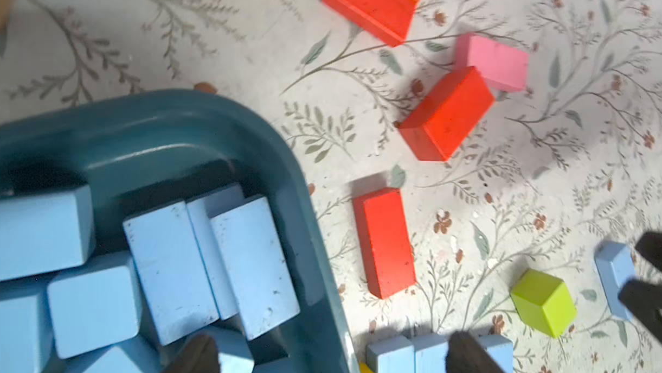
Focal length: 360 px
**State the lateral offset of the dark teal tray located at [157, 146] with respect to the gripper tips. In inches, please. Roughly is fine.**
Roughly 4in left for the dark teal tray located at [157, 146].

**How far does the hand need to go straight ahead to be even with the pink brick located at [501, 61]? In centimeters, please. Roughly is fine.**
20cm more.

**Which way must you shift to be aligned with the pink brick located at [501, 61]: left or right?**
I'd say right.

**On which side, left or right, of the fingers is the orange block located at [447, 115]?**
Right for the orange block located at [447, 115].

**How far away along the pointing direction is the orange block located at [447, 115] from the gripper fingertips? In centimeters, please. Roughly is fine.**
15cm in the pointing direction.

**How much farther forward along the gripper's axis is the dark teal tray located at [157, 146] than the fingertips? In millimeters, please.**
That'd be 102mm.

